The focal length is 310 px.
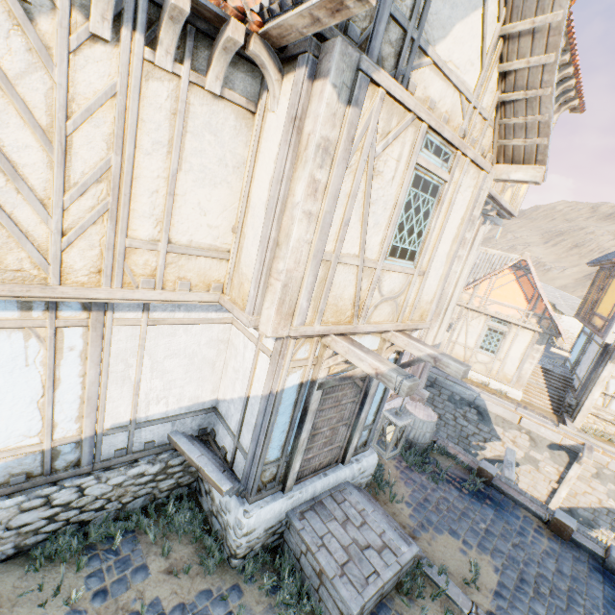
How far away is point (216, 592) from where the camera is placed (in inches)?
176

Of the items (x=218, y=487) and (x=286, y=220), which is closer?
(x=286, y=220)

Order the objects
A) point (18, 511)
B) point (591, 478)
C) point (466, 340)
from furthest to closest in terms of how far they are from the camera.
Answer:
point (466, 340) → point (591, 478) → point (18, 511)

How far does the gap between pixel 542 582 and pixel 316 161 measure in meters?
8.56

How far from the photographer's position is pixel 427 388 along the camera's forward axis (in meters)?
14.9

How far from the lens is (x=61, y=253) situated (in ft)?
9.95

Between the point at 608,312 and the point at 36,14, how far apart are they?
1697 centimetres

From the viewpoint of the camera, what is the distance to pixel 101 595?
163 inches

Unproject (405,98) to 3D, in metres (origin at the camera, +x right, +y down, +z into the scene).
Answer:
(1.10, -2.36, 3.47)

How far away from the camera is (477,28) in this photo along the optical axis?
4.14m

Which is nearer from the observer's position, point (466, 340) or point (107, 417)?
point (107, 417)

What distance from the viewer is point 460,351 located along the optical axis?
15.7 m

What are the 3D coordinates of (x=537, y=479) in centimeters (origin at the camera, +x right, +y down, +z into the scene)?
(945, 708, 1262)

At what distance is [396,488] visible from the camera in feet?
23.8

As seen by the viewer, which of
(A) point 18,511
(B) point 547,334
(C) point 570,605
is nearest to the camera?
(A) point 18,511

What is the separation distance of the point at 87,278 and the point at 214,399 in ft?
10.5

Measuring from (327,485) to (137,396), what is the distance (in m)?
3.69

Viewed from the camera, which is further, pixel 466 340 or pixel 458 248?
pixel 466 340

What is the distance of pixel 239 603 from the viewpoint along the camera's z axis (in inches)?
170

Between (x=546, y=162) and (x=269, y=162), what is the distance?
4.75m

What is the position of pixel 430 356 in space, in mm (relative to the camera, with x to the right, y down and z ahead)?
(1897, 766, 4762)

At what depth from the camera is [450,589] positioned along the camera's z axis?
5301mm

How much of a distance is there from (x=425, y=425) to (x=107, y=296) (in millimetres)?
8083
